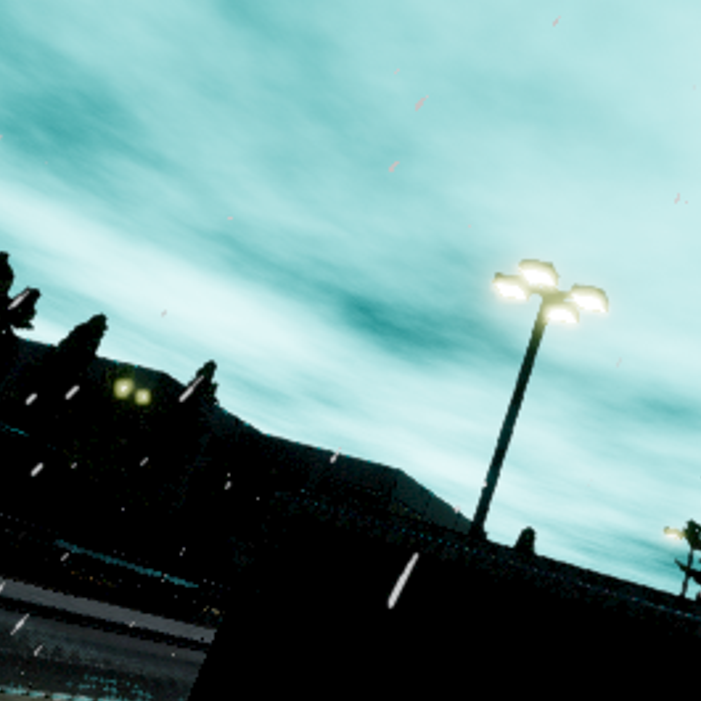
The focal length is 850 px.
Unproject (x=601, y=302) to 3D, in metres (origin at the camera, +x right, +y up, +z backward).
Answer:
(5.22, 0.98, -16.73)

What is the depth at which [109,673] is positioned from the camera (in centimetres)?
2511

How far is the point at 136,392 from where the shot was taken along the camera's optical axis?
53670mm

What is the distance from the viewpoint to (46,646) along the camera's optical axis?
26.0 metres

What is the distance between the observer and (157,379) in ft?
257

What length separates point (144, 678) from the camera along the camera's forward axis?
1032 inches

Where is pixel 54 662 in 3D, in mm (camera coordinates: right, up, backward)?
(-6584, -7084, -23826)

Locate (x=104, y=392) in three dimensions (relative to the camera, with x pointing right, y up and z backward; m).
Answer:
(-17.70, -2.39, -71.73)

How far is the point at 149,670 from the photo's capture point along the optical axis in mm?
28136

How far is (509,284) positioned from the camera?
17.7 meters

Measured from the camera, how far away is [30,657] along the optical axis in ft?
76.9

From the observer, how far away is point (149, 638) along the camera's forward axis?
36.5 meters
